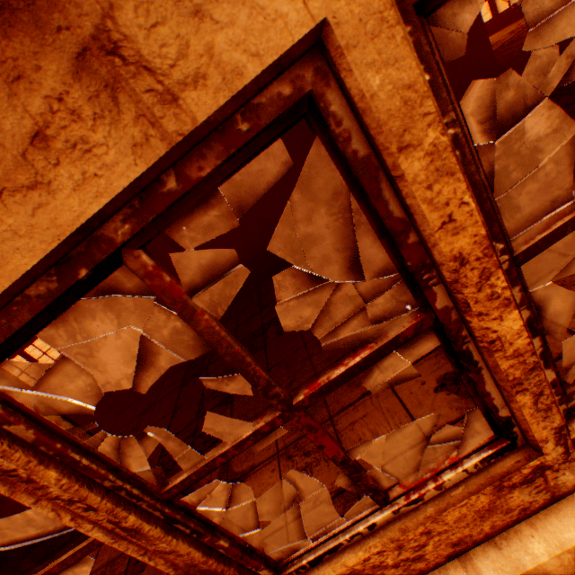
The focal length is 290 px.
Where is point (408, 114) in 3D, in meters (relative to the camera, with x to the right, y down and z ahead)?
(0.25, -0.36, 0.60)

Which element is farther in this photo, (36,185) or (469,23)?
(469,23)

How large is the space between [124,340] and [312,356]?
7.78 meters

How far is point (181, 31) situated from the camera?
504mm

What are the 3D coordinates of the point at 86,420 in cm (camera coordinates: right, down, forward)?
(-440, 291, 630)

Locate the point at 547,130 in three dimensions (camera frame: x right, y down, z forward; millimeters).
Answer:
(3375, -2034, 3730)

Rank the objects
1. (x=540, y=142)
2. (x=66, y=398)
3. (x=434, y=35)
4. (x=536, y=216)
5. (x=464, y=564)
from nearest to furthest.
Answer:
(x=464, y=564) < (x=536, y=216) < (x=540, y=142) < (x=434, y=35) < (x=66, y=398)

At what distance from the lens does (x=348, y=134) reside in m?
0.65

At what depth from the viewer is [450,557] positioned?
1308 mm

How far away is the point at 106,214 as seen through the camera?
60 centimetres

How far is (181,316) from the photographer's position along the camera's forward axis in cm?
79

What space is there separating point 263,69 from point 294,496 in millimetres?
2457

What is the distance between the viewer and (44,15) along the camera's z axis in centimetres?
47

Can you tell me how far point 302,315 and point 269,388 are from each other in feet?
10.1

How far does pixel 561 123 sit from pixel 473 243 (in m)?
4.63

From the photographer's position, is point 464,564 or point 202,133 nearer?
point 202,133

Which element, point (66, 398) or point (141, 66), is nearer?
point (141, 66)

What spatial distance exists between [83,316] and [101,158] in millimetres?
9656

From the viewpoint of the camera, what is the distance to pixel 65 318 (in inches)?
327

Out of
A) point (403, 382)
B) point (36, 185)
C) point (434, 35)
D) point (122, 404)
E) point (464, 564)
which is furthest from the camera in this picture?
point (434, 35)

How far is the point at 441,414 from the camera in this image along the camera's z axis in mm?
1883

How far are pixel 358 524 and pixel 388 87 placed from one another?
1572mm

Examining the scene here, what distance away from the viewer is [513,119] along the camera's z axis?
463 centimetres
